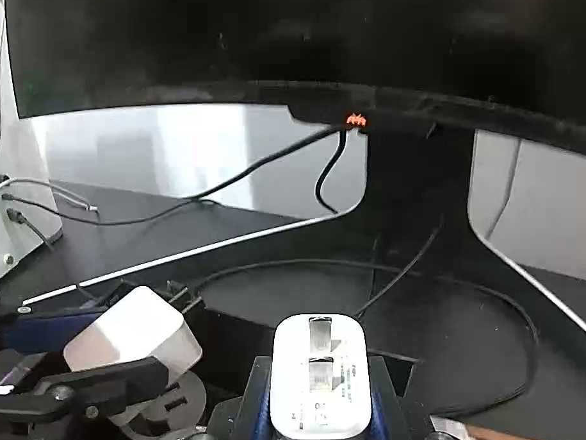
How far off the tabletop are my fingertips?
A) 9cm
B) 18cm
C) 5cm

A) 9cm

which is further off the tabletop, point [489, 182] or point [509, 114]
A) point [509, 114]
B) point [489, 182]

A) point [509, 114]

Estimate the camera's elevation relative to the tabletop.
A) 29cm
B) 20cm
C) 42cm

B) 20cm

